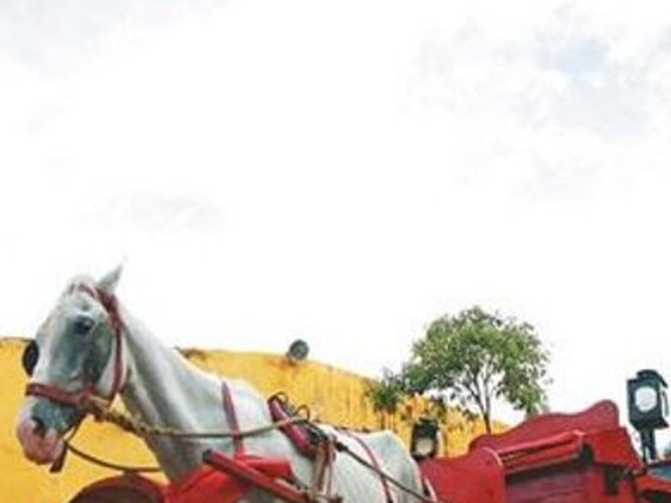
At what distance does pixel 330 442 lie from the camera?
4.56 metres

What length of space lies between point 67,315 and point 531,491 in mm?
2698

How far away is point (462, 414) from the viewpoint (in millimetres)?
16817

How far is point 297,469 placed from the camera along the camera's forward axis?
4393 millimetres

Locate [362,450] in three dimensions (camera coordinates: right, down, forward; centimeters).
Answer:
(13, 99, 501)

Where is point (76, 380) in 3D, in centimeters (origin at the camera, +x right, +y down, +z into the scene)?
(-100, 50, 383)

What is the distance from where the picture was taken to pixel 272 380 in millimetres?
15596

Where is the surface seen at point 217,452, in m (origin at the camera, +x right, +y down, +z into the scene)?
(-0.48, 0.81, 4.04)

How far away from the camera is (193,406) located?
4.24 meters

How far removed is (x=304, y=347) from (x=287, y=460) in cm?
1157

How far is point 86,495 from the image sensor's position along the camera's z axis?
18.2 m

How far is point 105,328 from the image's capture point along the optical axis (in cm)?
399

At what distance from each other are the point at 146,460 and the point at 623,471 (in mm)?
10397

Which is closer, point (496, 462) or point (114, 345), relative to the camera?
point (114, 345)

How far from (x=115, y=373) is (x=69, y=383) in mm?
223

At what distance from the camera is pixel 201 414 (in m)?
4.26

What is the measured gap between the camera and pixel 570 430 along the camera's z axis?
5.50 m

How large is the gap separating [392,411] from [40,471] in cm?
555

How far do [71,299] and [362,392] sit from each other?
506 inches
